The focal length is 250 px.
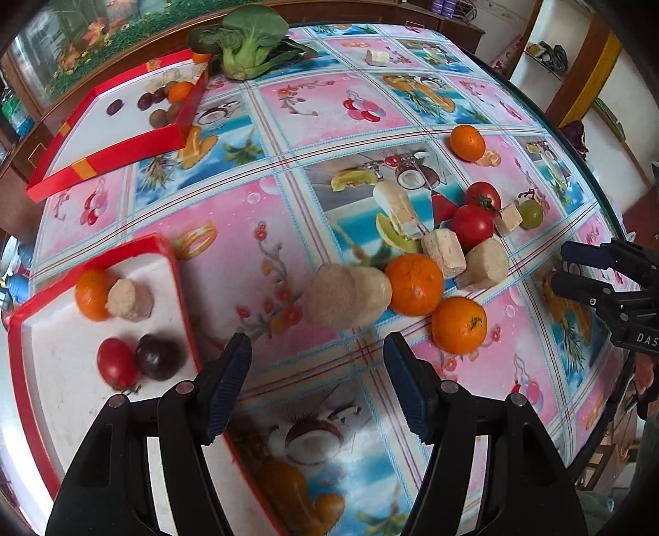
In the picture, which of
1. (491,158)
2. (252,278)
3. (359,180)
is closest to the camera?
(252,278)

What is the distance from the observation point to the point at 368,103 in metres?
0.223

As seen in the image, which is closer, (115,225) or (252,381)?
(252,381)

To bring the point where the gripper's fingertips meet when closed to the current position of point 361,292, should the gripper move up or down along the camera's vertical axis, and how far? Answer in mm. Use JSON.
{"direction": "up", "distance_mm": 25}

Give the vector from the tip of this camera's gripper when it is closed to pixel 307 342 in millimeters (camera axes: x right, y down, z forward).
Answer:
(-5, 7, 11)

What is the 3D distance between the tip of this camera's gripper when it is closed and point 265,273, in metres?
0.052

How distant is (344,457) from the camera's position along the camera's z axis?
0.117 meters

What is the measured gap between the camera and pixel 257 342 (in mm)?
141

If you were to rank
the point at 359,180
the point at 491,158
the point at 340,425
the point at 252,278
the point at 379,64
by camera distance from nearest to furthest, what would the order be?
1. the point at 340,425
2. the point at 252,278
3. the point at 359,180
4. the point at 491,158
5. the point at 379,64

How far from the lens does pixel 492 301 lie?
0.493 feet

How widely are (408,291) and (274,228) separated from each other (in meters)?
0.095

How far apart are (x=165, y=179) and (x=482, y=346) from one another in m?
0.282

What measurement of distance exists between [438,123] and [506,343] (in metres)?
0.223

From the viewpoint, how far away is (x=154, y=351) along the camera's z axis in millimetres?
112

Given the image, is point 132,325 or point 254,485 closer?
point 254,485

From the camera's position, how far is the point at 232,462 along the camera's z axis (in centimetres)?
11.0

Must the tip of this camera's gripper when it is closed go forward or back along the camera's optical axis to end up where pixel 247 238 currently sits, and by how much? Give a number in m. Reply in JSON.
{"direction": "forward", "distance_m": 0.033}

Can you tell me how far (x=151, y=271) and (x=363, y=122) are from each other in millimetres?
221

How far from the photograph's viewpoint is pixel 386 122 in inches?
8.30

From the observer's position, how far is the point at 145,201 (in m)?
0.176

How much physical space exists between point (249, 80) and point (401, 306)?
1.020 feet

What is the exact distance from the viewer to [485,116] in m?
0.237

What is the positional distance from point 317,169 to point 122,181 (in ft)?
0.637

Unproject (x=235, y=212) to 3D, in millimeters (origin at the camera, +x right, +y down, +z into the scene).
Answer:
(-58, -41, 171)

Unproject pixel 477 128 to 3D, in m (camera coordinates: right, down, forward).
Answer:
(0.191, -0.168, 0.222)

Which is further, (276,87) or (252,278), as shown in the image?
(276,87)

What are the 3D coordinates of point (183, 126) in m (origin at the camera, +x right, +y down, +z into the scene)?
(-0.127, -0.137, 0.189)
